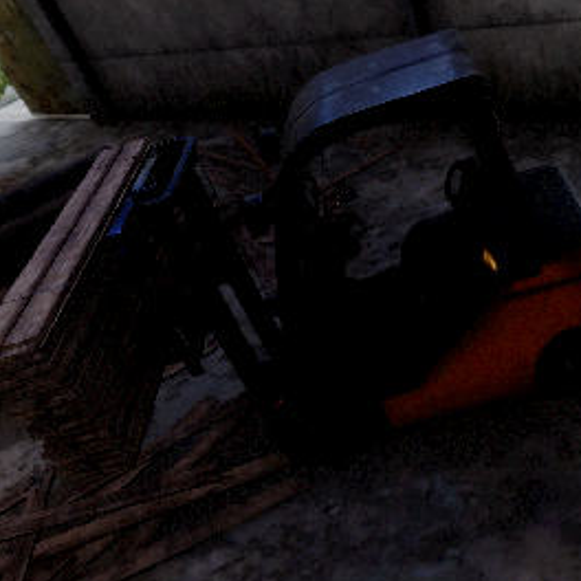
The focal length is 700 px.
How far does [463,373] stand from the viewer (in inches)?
184

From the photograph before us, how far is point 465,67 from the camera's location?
3.95 m

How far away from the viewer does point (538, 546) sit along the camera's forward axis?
3.90m

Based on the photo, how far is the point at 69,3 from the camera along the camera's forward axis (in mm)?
14325

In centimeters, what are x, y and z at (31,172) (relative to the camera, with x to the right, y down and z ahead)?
(-442, -198, 1471)

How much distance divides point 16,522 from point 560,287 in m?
4.53

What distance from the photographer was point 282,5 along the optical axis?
10709mm

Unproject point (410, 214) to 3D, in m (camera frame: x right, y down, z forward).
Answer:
(1.41, -0.83, 8.02)

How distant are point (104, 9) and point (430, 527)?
1180 cm

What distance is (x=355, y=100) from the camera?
4146mm

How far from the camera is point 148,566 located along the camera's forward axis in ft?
16.5

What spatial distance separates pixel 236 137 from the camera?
11.9 metres

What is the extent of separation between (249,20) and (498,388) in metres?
8.27

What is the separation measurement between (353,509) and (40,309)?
90.0 inches

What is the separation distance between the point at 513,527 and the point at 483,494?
0.36 metres

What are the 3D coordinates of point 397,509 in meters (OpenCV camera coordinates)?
(0.74, 1.50, 4.61)

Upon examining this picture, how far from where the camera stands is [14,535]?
229 inches
